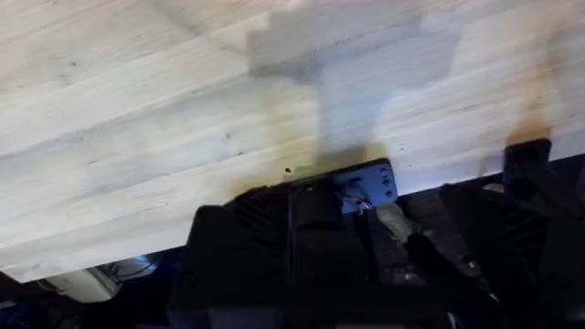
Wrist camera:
Farther one, the spot at column 580, row 92 or the spot at column 92, row 154?
A) the spot at column 580, row 92 B) the spot at column 92, row 154
B) the spot at column 92, row 154

From where the camera is, is the spot at column 388, row 34 the more distant one compared to the spot at column 239, row 125?
A) No B) Yes
A) No

Quick sanity check: the spot at column 49, row 98 more than 460 mm out from the camera?
A) No B) Yes
A) No

Depth to the spot at column 172, row 101, please.
A) 68 mm B) 201 mm C) 346 mm D) 117 mm
C) 346 mm

Estimate the real-world distance between the spot at column 388, row 34 and the spot at column 580, row 92.
A) 212 mm B) 128 mm
A) 212 mm

Checking: how far is the spot at column 178, row 88 from my camera right now?
A) 930 mm B) 471 mm C) 335 mm D) 662 mm
C) 335 mm

